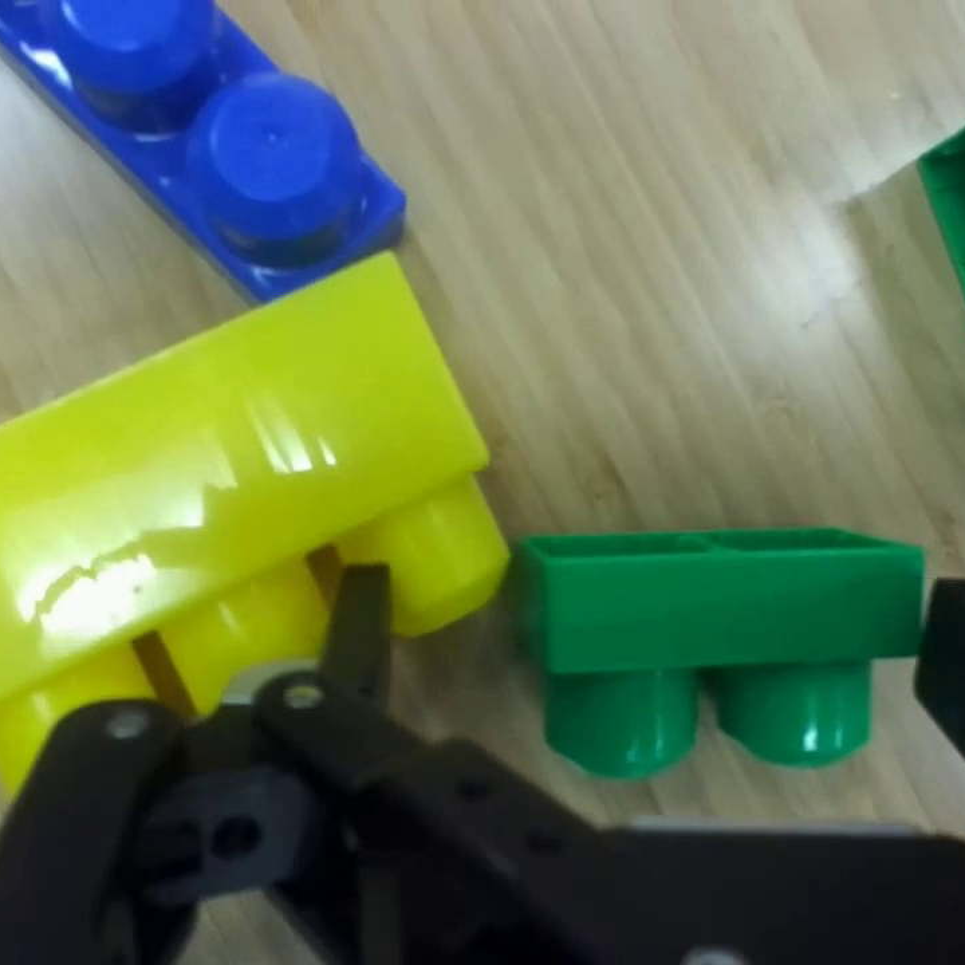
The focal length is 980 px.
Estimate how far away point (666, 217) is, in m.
0.194
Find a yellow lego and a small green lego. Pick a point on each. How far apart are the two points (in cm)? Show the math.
Yellow lego: at (165, 496), depth ~ 15.0 cm
Small green lego: at (720, 605), depth ~ 15.7 cm
Offset across the image ~ 8.8 cm
Depth offset = 15.7 - 15.0 = 0.7 cm
Distance = sqrt(offset across the image**2 + depth offset**2) = sqrt(8.8**2 + 0.7**2) = 8.8 cm
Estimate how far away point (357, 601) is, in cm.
14.0
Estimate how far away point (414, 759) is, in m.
0.096
